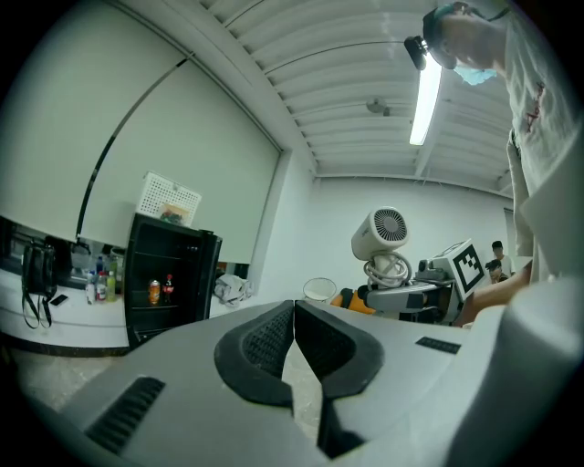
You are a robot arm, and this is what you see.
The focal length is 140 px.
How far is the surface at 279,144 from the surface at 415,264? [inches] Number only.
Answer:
112.4
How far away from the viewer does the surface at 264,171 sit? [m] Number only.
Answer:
1.796
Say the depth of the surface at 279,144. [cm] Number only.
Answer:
193.1
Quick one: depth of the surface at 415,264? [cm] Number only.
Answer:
174.1
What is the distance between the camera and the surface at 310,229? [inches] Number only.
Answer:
103.5
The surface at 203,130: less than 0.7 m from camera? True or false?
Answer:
False
